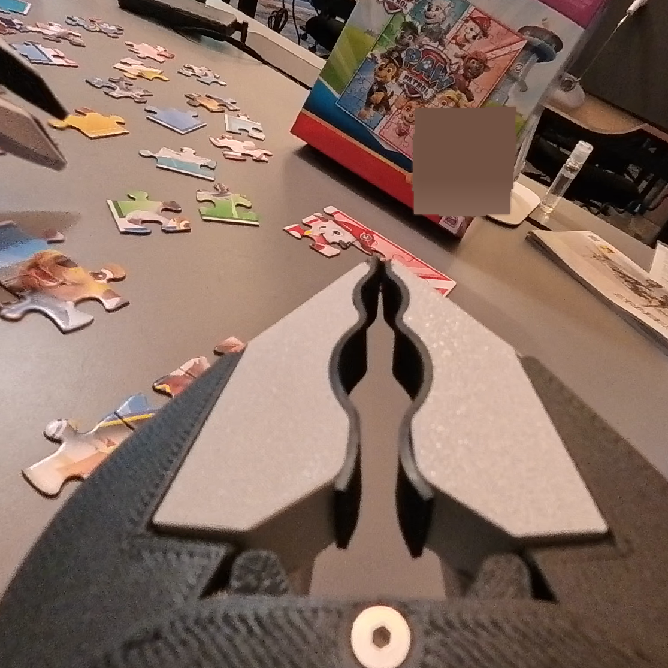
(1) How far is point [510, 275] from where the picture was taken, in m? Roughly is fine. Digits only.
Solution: 0.40
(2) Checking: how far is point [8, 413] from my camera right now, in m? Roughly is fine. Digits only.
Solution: 0.19
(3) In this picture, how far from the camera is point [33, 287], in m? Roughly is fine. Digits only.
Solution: 0.23
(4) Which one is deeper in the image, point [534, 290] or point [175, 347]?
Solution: point [534, 290]
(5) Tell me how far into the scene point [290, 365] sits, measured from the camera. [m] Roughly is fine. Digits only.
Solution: 0.09
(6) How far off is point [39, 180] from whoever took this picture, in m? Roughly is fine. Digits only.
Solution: 0.29
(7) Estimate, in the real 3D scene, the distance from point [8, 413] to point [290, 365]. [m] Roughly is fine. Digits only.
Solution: 0.14
